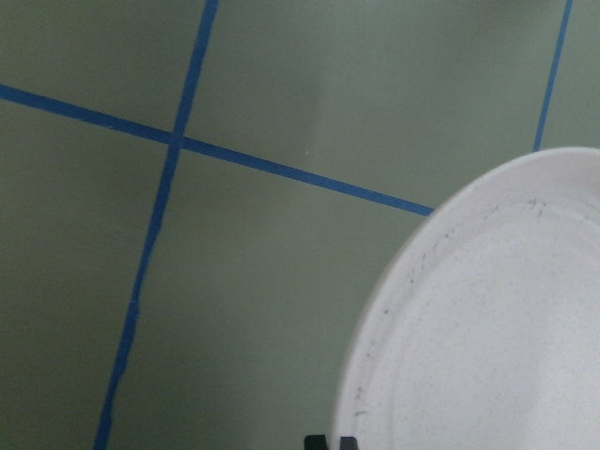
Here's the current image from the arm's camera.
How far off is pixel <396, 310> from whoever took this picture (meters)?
0.174 m

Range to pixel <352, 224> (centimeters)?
42.8 cm

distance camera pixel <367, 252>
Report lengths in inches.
17.3 in

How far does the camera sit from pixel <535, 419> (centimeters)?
20.2 cm

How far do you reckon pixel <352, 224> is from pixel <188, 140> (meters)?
0.172 m

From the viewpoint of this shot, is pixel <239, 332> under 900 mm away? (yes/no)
yes

